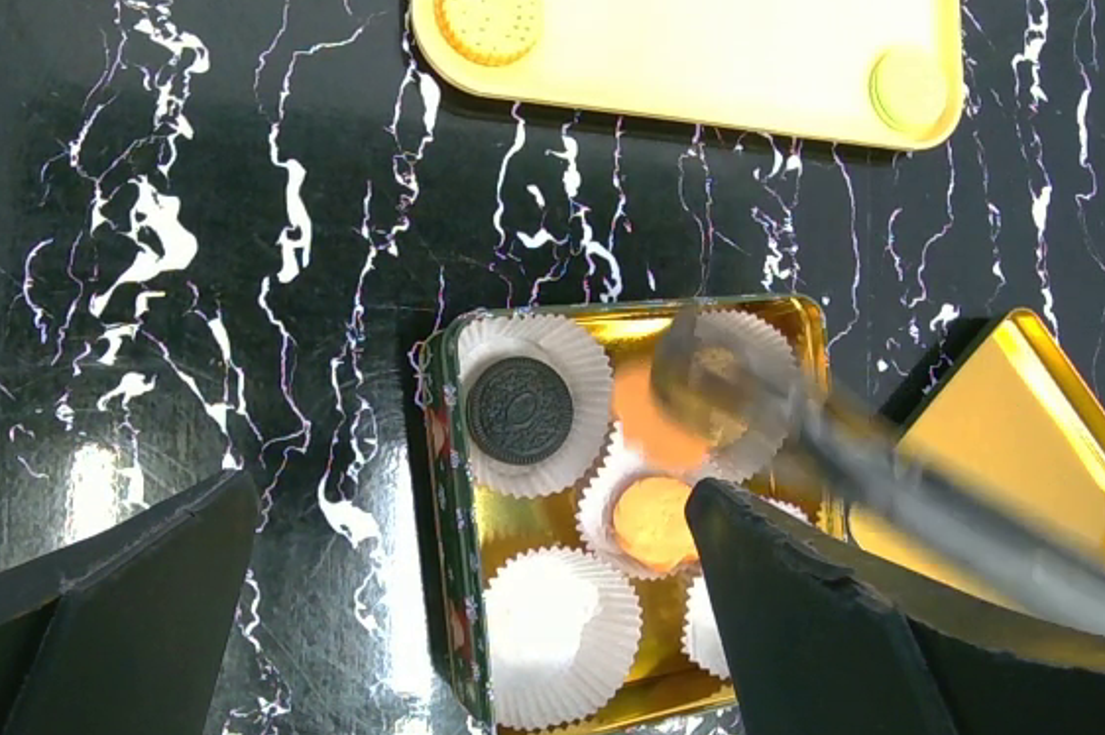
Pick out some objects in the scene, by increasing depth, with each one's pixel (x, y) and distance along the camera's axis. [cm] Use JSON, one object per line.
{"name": "white paper cupcake liner", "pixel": [563, 625], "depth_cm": 31.9}
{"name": "white paper cupcake liner", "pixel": [555, 340], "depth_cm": 32.2}
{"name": "black sandwich cookie", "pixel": [520, 409], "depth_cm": 32.5}
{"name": "white paper cupcake liner", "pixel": [622, 466], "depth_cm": 33.5}
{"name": "round yellow cookie", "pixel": [649, 523], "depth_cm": 33.7}
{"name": "round orange cracker", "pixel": [667, 445], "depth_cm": 34.5}

